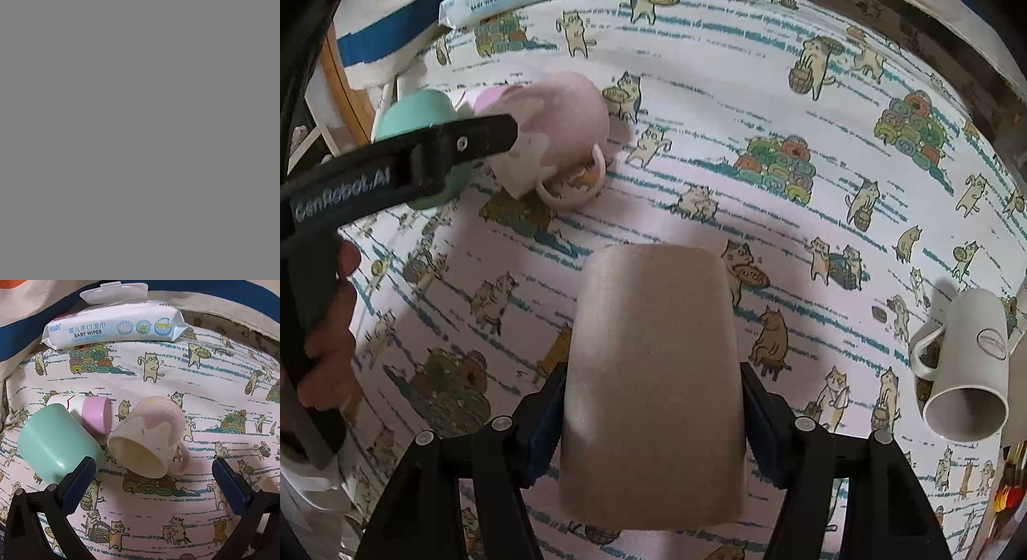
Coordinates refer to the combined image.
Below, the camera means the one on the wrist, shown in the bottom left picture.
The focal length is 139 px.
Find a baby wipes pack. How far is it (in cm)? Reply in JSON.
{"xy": [113, 328], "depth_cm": 14.6}
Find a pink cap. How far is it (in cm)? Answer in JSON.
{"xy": [95, 416], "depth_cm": 19.4}
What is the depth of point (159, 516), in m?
0.146
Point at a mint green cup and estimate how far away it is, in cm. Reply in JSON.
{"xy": [57, 445], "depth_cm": 11.3}
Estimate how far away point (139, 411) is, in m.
0.170
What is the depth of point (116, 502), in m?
0.154
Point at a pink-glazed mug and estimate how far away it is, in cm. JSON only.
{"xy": [151, 440], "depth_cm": 14.0}
